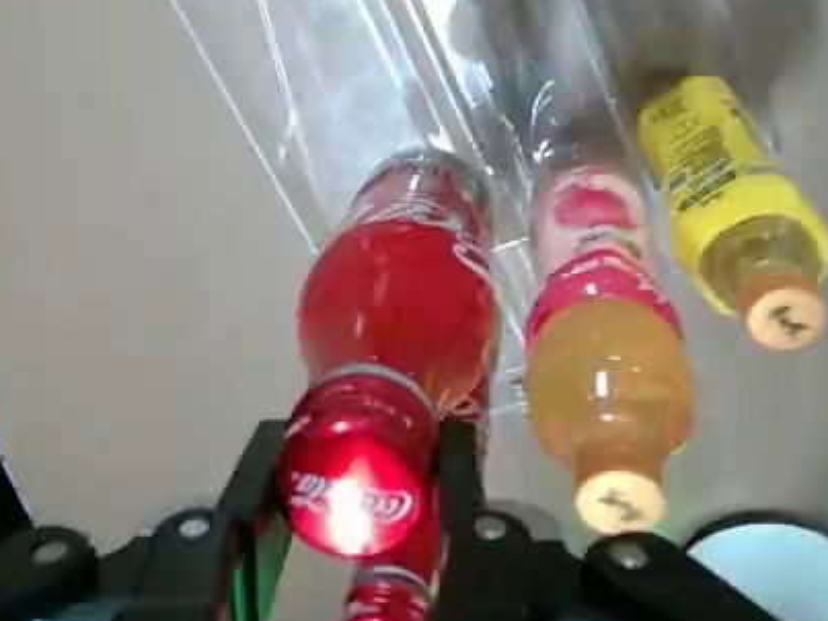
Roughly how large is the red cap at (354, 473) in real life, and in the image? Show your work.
Real size ≈ 3.1 cm
Edge pixels: (345, 556), (366, 366)
Apparent size = sqrt((366 - 345)^2 + (556 - 366)^2) = 191 px
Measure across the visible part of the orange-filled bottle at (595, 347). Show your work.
Real size ≈ 5.9 cm
Edge pixels: (529, 356), (680, 337)
Apparent size = sqrt((680 - 529)^2 + (356 - 337)^2) = 152 px
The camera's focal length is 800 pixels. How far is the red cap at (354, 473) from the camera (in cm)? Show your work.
Distance = focal length * real size / apparent size = 800 * 3.1 / 191 = 13.0 cm
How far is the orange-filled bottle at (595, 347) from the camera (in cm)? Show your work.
Distance = focal length * real size / apparent size = 800 * 5.9 / 152 = 31.1 cm
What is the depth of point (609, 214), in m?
0.39
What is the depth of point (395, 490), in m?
0.13
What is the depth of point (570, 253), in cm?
36.7
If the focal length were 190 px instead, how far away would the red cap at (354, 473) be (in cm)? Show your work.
Distance = focal length * real size / apparent size = 190 * 3.1 / 191 = 3.1 cm
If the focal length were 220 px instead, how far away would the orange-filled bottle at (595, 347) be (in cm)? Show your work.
Distance = focal length * real size / apparent size = 220 * 5.9 / 152 = 8.5 cm
